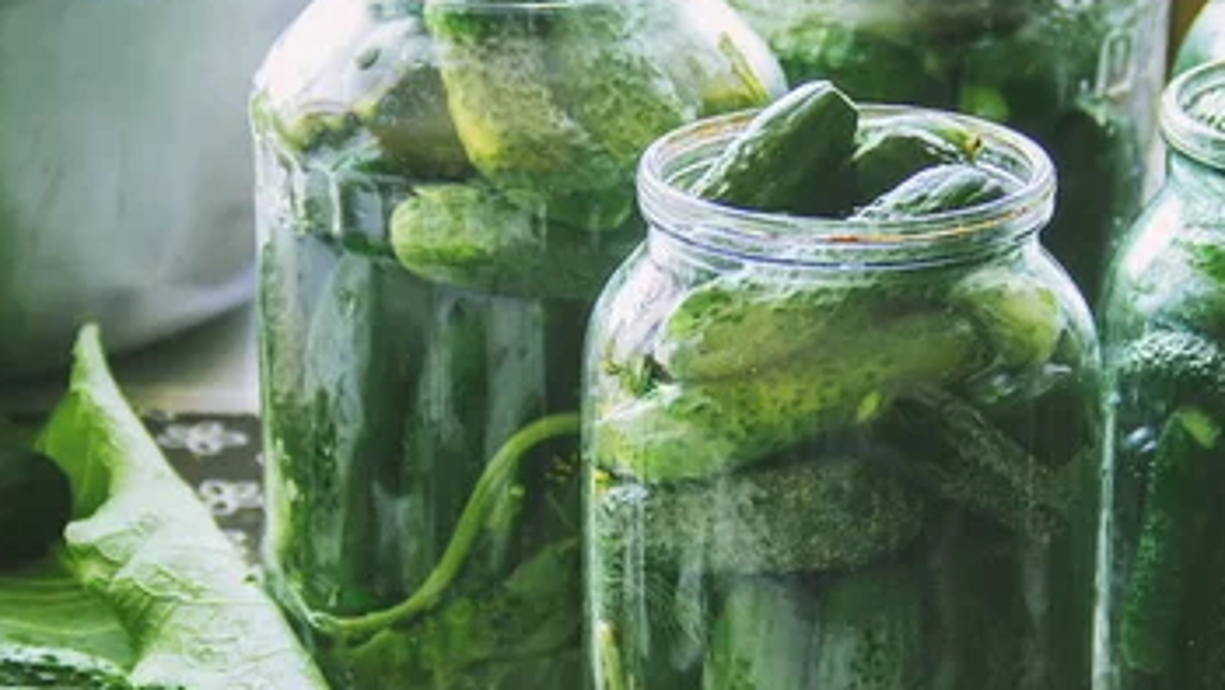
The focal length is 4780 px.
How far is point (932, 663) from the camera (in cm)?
99.9
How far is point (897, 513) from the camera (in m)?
0.99
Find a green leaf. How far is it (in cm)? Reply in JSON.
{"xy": [222, 663], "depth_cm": 111.3}
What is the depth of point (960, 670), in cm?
100.3
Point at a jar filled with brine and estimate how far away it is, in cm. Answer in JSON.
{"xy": [838, 541], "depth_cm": 98.8}
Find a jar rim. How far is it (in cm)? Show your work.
Pixel: (845, 232)
Edge pixels: (642, 204), (1051, 204)
Size in the image = 1051 − 642 = 409 px
Physical size ≈ 8.5 cm
Distance from the camera = focal length × physical size ÷ size in the image = 4780 × 8.5 ÷ 409 = 99.3 cm
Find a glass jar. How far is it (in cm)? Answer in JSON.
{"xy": [460, 267], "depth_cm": 108.5}
